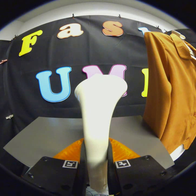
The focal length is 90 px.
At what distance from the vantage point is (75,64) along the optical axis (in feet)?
2.15

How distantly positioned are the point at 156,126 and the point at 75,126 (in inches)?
12.28

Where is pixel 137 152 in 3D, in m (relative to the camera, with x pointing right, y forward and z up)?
(0.114, 0.191, -0.175)

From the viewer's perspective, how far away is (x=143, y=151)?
0.609 feet

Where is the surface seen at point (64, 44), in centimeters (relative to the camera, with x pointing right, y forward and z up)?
(-28.3, 58.9, 52.8)

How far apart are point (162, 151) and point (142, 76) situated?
0.74 m

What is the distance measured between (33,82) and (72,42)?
53.2 centimetres

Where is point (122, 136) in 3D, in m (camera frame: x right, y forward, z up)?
(0.082, 0.264, -0.148)

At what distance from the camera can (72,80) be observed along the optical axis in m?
0.69

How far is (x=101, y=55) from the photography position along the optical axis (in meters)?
0.65

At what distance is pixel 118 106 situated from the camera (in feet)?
2.59

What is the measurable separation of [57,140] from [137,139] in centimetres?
27.5

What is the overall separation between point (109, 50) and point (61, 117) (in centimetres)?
79.8

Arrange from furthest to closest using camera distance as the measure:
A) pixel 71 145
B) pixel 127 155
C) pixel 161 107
pixel 161 107
pixel 71 145
pixel 127 155

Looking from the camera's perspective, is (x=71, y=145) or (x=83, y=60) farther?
(x=83, y=60)

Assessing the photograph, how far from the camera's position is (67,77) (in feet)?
2.22

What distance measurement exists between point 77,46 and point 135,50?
0.52 metres

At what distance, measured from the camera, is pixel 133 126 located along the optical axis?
304mm

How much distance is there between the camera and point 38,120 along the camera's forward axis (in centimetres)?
38.4

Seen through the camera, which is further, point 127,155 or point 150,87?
point 150,87

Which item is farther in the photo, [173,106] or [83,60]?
[83,60]

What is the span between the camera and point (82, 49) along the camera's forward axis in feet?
2.05

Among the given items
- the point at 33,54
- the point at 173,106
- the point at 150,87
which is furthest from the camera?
the point at 33,54
